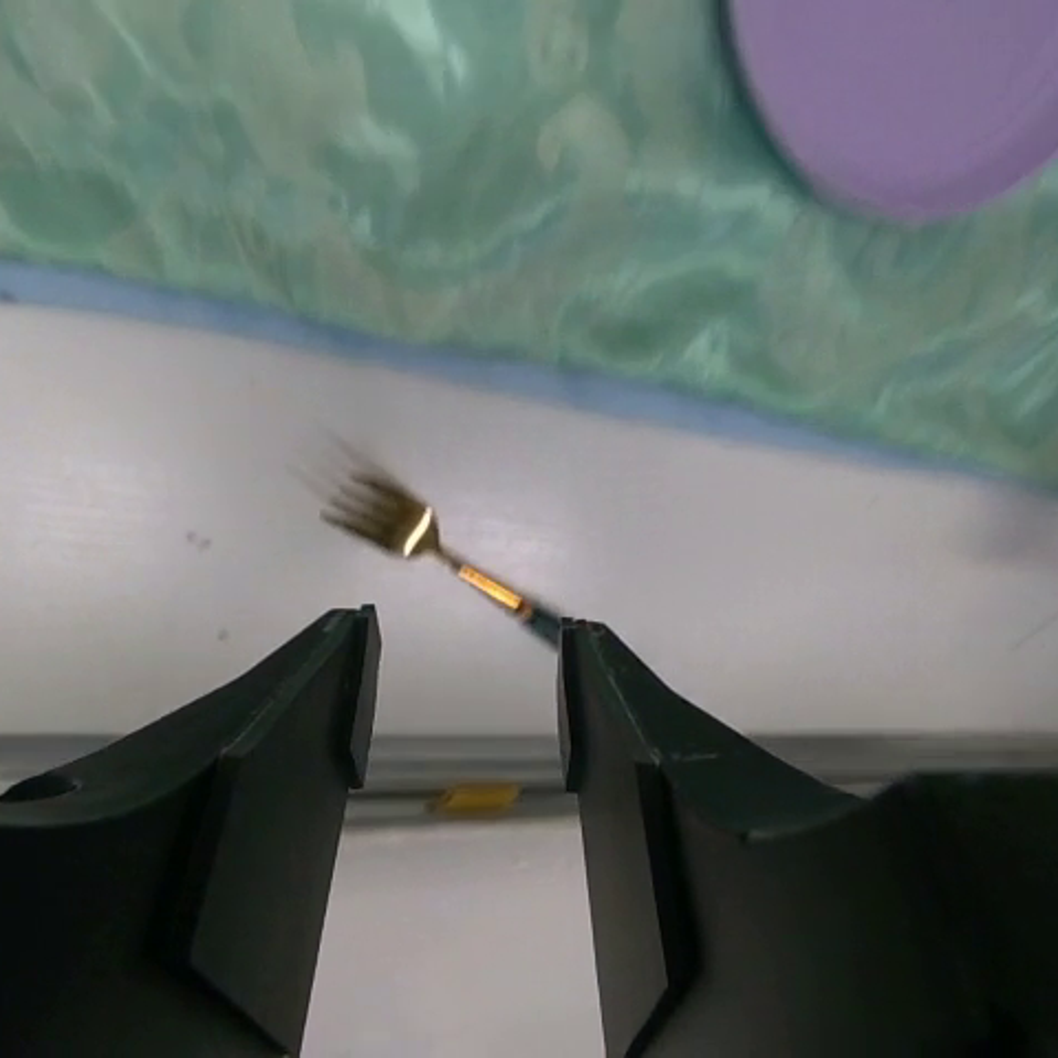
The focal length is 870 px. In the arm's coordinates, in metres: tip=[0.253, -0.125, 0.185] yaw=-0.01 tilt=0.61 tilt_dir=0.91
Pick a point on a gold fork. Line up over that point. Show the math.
Gold fork: pixel (375, 508)
Where the gripper would land: (286, 398)
Gap right in the image: about 0.029 m
Gap up in the image: about -0.045 m
Image right, in the arm's axes = (cos(yaw), sin(yaw)) = (cos(-0.01), sin(-0.01)) = (1.000, -0.010)
Image up, in the arm's axes = (-sin(yaw), cos(yaw)) = (0.010, 1.000)
Move = gap right * image right + gap up * image up = 0.029 * (1.000, -0.010) + (-0.045) * (0.010, 1.000) = (0.029, -0.045) m
Target = tip + move = (0.253, -0.125) + (0.029, -0.045) = (0.282, -0.170) m
Length of the move = sqrt(0.029^2 + (-0.045)^2) = 0.054 m
Already lined up (within 0.02 m)? 0.054 >= 0.02, so no
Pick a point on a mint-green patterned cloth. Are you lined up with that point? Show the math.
Mint-green patterned cloth: pixel (547, 186)
Where the gripper would land: (286, 398)
Gap right in the image: about 0.088 m
Gap up in the image: about 0.067 m
Image right, in the arm's axes = (cos(yaw), sin(yaw)) = (cos(-0.01), sin(-0.01)) = (1.000, -0.010)
Image up, in the arm's axes = (-sin(yaw), cos(yaw)) = (0.010, 1.000)
Move = gap right * image right + gap up * image up = 0.088 * (1.000, -0.010) + 0.067 * (0.010, 1.000) = (0.089, 0.066) m
Target = tip + move = (0.253, -0.125) + (0.089, 0.066) = (0.342, -0.059) m
Length of the move = sqrt(0.089^2 + 0.066^2) = 0.111 m
Lined up (within 0.02 m)? 0.111 >= 0.02, so no
